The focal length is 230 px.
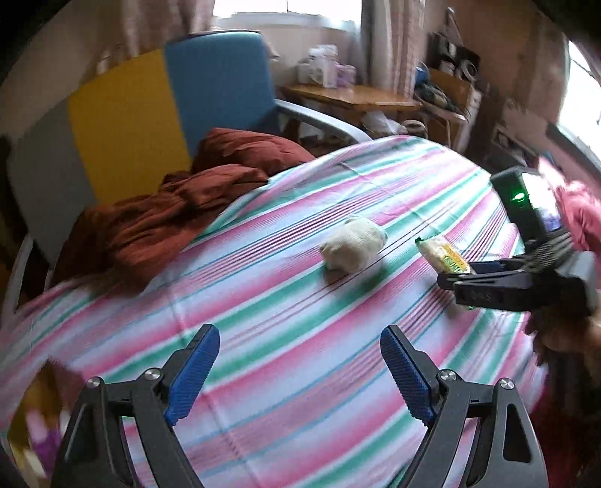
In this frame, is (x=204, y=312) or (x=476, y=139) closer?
(x=204, y=312)

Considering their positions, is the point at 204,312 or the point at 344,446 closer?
the point at 344,446

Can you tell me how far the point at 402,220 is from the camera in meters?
0.322

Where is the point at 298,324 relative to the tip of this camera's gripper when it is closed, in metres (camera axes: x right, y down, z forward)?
(0.000, 0.027, 0.095)

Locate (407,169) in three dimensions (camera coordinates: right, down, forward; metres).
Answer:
(0.228, -0.197, 0.417)

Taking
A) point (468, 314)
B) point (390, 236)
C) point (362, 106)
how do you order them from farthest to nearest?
point (362, 106) → point (390, 236) → point (468, 314)

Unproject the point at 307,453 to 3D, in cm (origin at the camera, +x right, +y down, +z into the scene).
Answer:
(0.7, 16.0, 14.5)

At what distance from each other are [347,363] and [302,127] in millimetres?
1314

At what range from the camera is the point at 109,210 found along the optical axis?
0.232m

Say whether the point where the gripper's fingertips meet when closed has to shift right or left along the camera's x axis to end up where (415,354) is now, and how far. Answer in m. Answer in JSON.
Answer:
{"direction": "right", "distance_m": 0.049}

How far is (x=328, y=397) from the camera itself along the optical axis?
179mm

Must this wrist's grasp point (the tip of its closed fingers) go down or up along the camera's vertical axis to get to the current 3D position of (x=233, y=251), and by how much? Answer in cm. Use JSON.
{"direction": "up", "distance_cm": 5.0}

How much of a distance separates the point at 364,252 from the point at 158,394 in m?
0.222

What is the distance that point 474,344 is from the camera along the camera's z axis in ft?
0.641

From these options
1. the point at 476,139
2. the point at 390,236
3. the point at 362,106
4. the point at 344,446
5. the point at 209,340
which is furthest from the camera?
the point at 476,139

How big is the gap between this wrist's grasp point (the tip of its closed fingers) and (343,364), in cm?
10.0

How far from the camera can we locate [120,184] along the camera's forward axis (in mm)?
584

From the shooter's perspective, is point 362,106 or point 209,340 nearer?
point 209,340

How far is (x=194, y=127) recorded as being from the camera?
634mm

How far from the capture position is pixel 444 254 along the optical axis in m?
0.233

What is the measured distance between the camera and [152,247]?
248 millimetres

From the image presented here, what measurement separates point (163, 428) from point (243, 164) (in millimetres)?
519

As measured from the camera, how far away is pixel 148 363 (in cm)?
18.9

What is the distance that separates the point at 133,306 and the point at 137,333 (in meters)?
0.040

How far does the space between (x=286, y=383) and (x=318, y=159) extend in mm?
359

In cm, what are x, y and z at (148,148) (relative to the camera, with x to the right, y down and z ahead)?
(-50.3, -38.6, 58.3)

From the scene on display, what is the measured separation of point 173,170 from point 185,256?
58.7 centimetres
